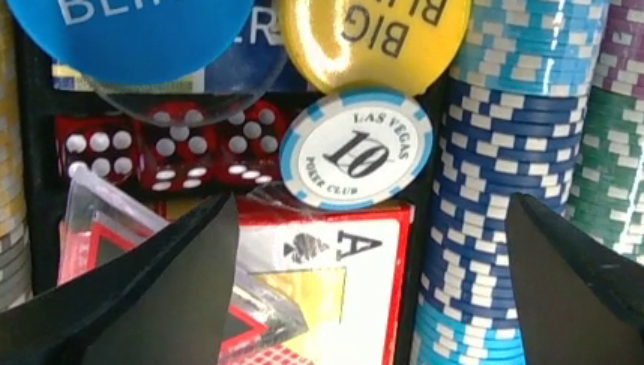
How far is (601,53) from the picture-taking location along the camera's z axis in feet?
0.57

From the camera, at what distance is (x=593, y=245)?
0.11 m

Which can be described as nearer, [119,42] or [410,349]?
[119,42]

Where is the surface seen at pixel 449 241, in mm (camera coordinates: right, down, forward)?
(36, 16, 181)

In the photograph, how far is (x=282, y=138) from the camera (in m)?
0.16

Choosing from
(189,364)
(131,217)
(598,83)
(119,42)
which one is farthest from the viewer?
(598,83)

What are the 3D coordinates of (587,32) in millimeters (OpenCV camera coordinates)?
(66, -37, 154)

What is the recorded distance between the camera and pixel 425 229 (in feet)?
0.62

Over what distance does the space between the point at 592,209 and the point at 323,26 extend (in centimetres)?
10.0

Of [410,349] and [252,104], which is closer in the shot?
[252,104]

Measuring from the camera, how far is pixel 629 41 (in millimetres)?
168

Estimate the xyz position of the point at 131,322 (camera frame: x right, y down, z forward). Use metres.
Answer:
(-0.024, 0.018, 0.088)

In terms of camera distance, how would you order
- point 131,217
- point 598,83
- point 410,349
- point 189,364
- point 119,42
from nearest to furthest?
1. point 189,364
2. point 119,42
3. point 131,217
4. point 598,83
5. point 410,349

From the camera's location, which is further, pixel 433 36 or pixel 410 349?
pixel 410 349

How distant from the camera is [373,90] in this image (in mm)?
154

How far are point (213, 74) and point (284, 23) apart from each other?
0.02 m

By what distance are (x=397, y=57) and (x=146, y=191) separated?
0.07 metres

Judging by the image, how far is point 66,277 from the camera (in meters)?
0.16

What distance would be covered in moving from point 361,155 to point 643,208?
0.09 m

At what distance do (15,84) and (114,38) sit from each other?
27 millimetres

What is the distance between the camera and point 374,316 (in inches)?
7.63

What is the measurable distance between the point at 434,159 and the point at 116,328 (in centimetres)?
11.6

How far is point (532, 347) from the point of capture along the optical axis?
124mm
